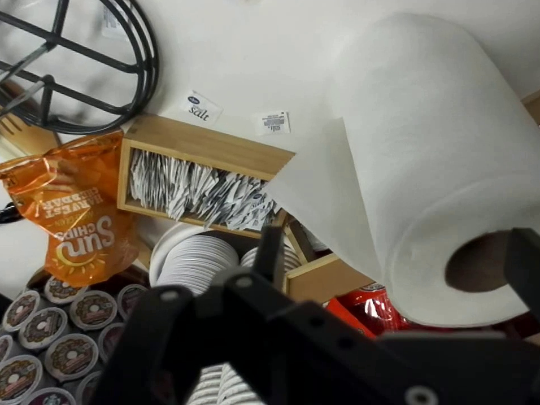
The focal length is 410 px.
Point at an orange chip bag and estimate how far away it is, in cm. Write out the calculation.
Position in the image: (60, 182)
Edges: (51, 150), (93, 283)
Apparent span = √((93 − 51)² + (283 − 150)²) = 139 px
Real span ≈ 14.7 cm
Depth = focal length × real span / apparent span = 410 × 14.7 / 139 = 43.4 cm
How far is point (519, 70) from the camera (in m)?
0.443
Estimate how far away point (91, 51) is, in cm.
36.4
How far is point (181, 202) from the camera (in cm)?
43.2
